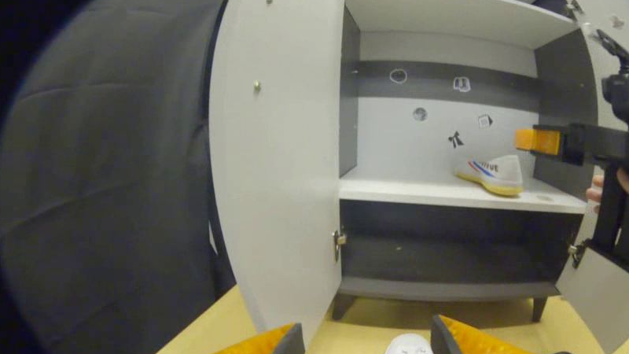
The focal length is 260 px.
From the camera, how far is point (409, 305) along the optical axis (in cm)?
49.1

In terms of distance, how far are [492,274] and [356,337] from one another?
0.322 m

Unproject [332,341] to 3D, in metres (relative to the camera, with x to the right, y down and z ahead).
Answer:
(0.018, 0.375, 0.410)

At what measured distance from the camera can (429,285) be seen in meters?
0.385

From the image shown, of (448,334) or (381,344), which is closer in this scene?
(448,334)

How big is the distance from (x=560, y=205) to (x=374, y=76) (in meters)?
0.429

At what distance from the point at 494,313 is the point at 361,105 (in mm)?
622

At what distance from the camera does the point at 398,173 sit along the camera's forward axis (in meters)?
0.461

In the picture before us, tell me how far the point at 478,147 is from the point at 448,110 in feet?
0.338

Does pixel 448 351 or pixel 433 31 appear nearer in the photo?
pixel 448 351

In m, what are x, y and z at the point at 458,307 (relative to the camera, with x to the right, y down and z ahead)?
(0.330, 0.351, 0.444)

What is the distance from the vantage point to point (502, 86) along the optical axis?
1.228 feet

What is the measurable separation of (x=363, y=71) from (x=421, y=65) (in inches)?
4.69

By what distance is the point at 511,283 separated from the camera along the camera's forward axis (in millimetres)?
332

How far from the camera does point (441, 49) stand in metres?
0.408

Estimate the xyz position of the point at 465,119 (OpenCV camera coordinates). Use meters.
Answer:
(0.287, -0.138, 0.416)

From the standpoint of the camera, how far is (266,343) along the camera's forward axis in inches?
4.11

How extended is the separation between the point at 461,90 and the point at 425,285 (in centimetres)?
43.9

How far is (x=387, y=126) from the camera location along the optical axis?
47.4 cm

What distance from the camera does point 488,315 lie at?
38.8 centimetres
